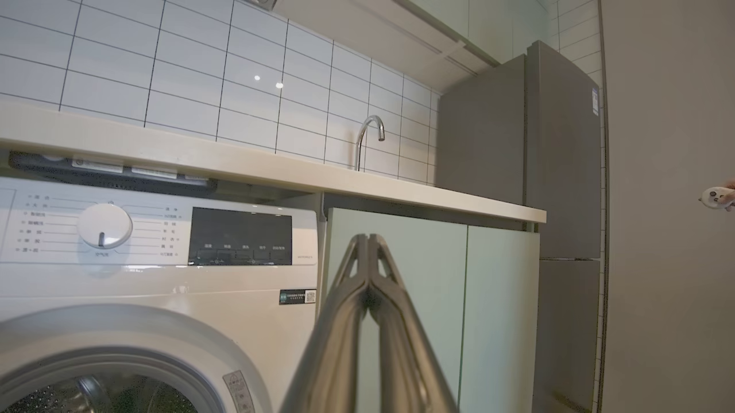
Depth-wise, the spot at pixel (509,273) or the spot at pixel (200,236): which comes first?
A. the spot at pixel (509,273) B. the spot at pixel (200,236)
B
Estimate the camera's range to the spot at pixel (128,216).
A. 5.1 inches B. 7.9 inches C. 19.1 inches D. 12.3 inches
D
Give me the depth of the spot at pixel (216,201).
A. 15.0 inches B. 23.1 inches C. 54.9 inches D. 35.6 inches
A
